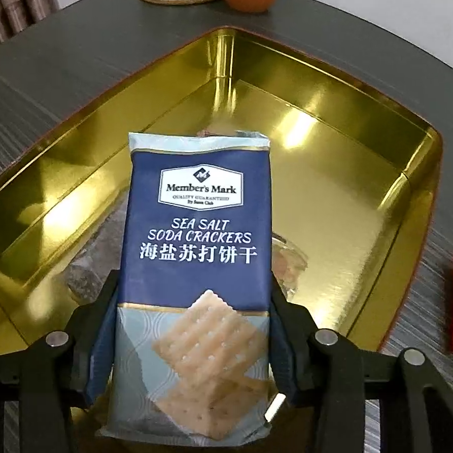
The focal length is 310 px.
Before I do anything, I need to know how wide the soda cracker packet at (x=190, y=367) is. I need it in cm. The soda cracker packet at (x=190, y=367): about 4.7 cm.
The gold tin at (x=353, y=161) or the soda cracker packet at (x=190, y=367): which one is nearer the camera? The soda cracker packet is in front.
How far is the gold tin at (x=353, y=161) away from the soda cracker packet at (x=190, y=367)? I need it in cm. Straight line: 17.1 cm.
